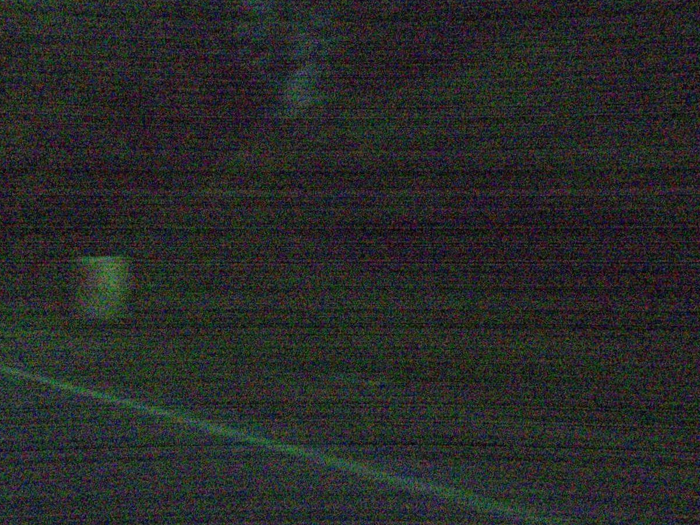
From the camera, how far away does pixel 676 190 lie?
5.79 m

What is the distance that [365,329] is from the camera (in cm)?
787

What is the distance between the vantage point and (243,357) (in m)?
8.31

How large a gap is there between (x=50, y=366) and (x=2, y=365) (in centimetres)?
75

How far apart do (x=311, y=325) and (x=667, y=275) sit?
4.86m

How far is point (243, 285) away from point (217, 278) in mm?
964

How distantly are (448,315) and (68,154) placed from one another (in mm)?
10848

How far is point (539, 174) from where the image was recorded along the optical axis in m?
6.69

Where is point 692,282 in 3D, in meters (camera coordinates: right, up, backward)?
(4.17, -0.23, -7.07)

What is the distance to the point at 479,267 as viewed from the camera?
8.25 meters

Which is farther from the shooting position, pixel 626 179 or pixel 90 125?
pixel 90 125

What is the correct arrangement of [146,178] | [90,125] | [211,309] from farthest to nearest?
[146,178] → [90,125] → [211,309]

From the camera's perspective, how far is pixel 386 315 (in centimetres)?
812

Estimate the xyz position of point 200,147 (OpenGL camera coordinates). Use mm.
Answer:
(-5082, 3764, -19089)

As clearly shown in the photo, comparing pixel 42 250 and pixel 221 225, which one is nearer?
pixel 221 225

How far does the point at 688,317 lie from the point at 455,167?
10.5 ft

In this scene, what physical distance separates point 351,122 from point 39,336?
7295mm

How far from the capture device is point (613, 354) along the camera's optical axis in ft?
21.6

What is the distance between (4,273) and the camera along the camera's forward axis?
2078cm

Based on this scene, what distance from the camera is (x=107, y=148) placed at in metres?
16.3

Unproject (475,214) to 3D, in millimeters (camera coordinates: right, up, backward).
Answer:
(1889, 701, -8673)

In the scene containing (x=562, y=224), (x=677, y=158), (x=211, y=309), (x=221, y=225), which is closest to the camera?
(x=677, y=158)

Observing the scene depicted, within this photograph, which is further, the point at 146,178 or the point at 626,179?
the point at 146,178
